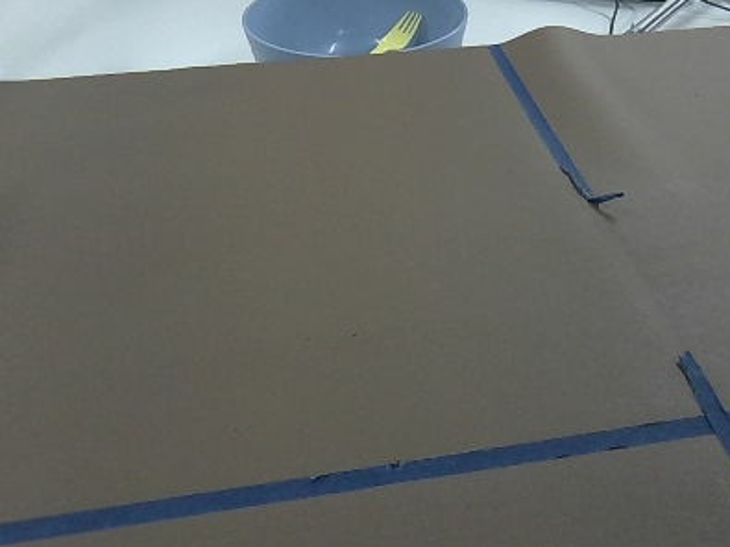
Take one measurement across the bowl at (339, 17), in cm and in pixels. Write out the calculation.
True span ≈ 19.6 cm
Edges: (242, 24), (464, 7)
Apparent span = sqrt((464 - 242)^2 + (24 - 7)^2) = 223 px
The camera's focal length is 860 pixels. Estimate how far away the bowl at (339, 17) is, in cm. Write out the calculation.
Distance = focal length * true span / apparent span = 860 * 19.6 / 223 = 75.6 cm
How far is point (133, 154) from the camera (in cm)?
53.7
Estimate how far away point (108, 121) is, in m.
0.57
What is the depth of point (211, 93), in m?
0.61
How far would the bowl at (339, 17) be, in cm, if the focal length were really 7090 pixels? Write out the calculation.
Distance = focal length * true span / apparent span = 7090 * 19.6 / 223 = 623.2 cm
